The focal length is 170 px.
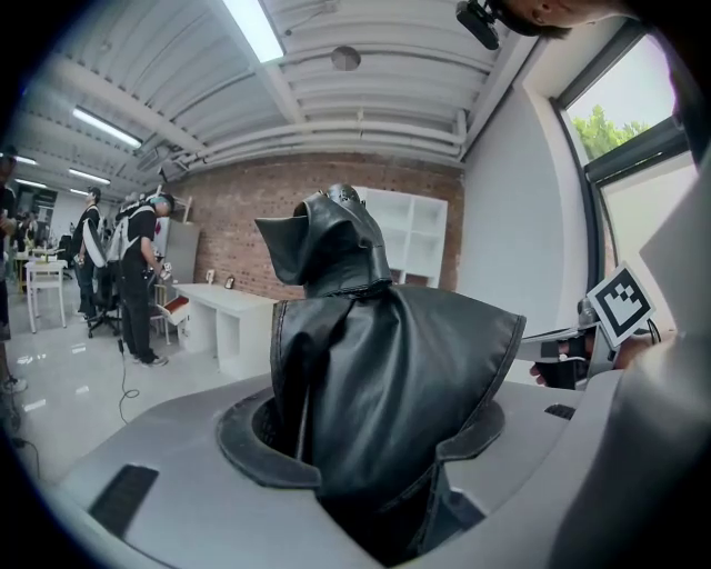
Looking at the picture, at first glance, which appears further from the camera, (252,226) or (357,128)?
(252,226)

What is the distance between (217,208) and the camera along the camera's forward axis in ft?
6.042

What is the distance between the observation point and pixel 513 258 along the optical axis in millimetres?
834

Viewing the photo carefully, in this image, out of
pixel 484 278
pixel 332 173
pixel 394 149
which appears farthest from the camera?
pixel 332 173

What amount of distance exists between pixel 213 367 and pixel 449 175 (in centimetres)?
323.3

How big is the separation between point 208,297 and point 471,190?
9.201 ft

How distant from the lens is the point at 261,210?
1.766 metres

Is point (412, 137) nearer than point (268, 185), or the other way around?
point (412, 137)

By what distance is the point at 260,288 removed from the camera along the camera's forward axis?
179.5 cm

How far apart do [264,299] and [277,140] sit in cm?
181.1

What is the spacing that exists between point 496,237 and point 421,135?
3.744 feet

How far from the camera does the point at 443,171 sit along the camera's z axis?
60.97 inches

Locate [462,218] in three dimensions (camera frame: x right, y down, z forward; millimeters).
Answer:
(1086, -698, 1551)

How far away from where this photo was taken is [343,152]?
1652 millimetres

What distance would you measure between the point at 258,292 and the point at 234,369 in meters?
0.880

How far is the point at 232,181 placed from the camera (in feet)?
5.928

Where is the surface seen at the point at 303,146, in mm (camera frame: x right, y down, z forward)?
(-629, -1558, 1530)

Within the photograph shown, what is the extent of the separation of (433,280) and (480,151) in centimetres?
140.1

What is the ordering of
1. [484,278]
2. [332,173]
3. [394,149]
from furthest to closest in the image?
[332,173] → [394,149] → [484,278]

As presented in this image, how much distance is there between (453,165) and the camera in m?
1.513

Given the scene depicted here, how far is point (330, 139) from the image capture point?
4.635ft

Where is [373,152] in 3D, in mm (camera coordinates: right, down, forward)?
(159, -1485, 1612)
